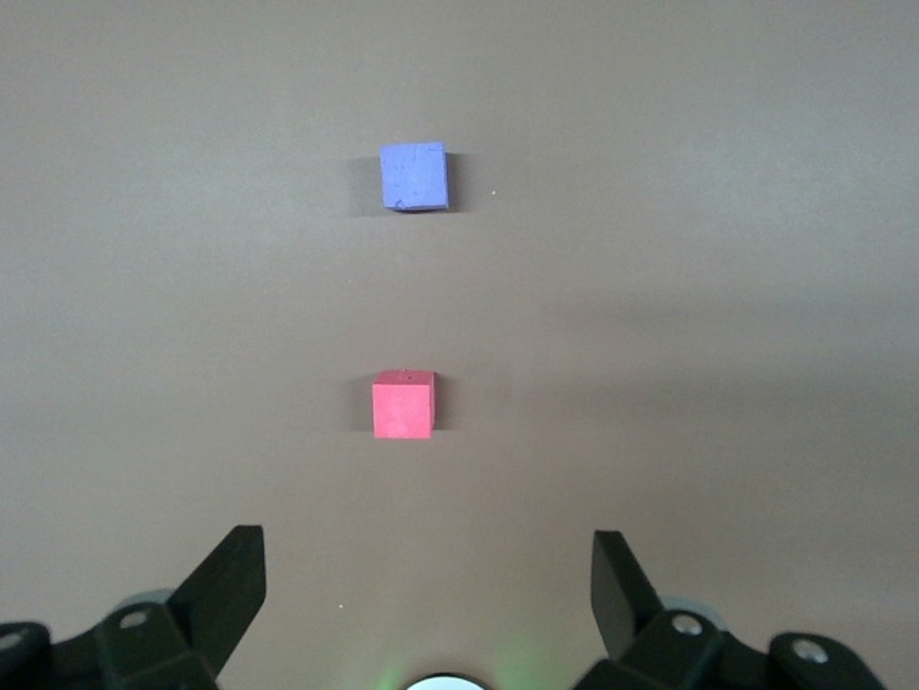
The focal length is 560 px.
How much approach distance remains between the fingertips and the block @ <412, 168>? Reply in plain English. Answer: Looking down the gripper's axis, the fingertips are behind the block @ <412, 168> by 15.5 in.
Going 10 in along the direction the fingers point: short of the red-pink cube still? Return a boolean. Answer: True
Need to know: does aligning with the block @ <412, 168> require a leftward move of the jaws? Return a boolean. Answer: True
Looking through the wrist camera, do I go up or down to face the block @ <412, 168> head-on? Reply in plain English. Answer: In the camera picture, the vertical way to aim at the block @ <412, 168> is up.
